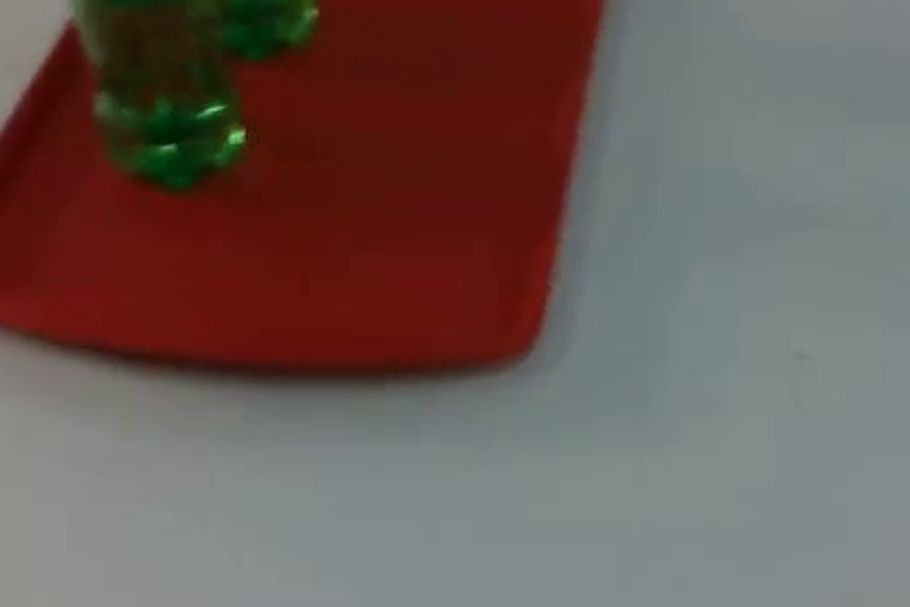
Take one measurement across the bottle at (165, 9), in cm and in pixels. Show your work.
Real size ≈ 5.6 cm
Edges: (77, 25), (217, 0)
Size in pixels = √((217 - 77)² + (25 - 0)²) = 142 px
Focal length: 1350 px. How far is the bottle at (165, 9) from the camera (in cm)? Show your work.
Depth = focal length × real size / size in pixels = 1350 × 5.6 / 142 = 53.2 cm
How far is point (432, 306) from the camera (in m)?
0.546
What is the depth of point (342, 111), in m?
0.632
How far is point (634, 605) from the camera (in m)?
0.452
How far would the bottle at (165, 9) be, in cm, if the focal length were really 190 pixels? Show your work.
Depth = focal length × real size / size in pixels = 190 × 5.6 / 142 = 7.5 cm
